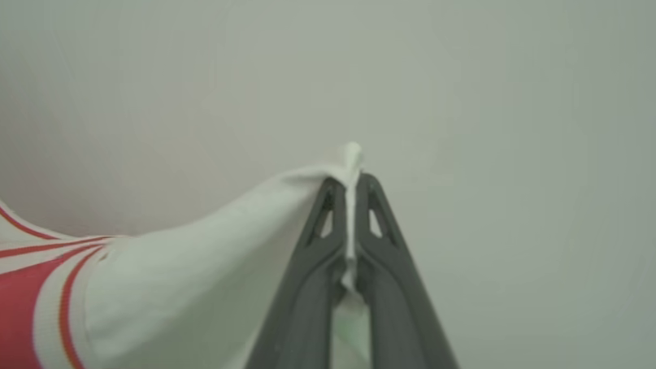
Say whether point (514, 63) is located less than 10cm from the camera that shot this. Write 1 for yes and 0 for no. 0
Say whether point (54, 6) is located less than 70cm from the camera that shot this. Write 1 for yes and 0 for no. 1
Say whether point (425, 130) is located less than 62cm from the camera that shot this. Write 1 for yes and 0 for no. 1
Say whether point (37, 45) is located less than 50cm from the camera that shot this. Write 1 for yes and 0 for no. 1
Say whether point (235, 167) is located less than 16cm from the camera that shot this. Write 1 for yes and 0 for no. 0
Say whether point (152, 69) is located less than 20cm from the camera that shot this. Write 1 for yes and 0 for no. 0
